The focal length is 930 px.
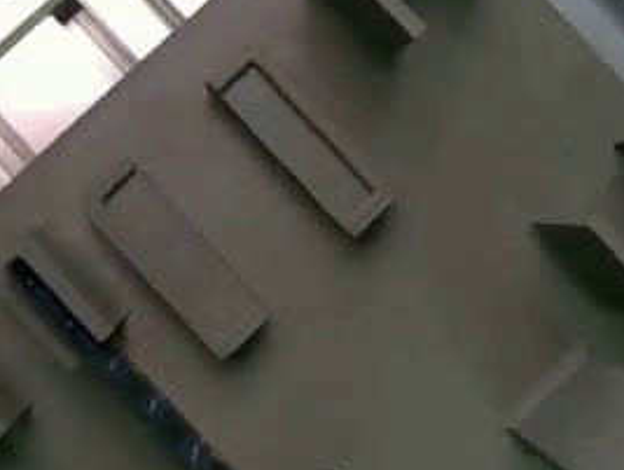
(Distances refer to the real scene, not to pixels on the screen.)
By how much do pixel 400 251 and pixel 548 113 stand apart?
57mm

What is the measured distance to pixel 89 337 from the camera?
9.25 inches

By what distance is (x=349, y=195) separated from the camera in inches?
9.88

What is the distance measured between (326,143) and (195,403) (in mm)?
80

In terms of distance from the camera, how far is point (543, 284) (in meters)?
0.267

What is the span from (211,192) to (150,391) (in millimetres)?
56

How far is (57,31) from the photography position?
25.7 cm

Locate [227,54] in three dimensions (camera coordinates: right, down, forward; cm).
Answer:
(-2.4, -5.0, 25.6)

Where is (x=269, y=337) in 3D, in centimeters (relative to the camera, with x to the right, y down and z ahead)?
(-1.2, 2.8, 26.0)

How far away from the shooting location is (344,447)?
26.4cm

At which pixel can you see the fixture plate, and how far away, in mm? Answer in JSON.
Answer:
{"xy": [428, 277], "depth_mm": 264}

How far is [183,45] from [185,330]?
3.12 inches

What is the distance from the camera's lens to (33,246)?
0.760 ft

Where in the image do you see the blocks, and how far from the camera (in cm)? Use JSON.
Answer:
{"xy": [66, 277], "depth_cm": 23.5}

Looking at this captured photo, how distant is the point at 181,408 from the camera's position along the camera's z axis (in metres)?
0.260

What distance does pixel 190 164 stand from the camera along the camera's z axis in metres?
0.256
